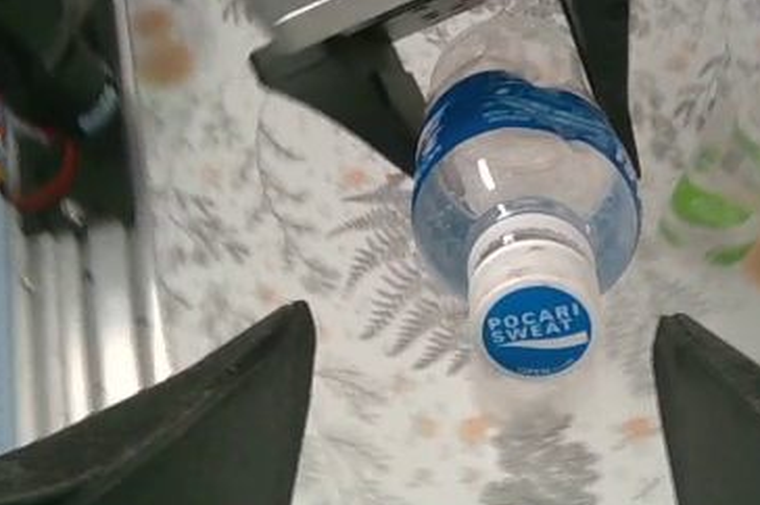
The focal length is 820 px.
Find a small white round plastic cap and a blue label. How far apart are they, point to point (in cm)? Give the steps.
Small white round plastic cap: pixel (537, 284), depth: about 17.9 cm
Blue label: pixel (537, 326), depth: about 18.2 cm
Offset in the image plane: about 0.9 cm
Depth offset = 18.2 - 17.9 = 0.3 cm
Distance = sqrt(offset in the image plane^2 + depth offset^2) = sqrt(0.9^2 + 0.3^2) = 0.9 cm
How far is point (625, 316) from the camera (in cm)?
51.5
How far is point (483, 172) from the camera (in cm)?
21.0
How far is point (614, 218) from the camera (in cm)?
21.7
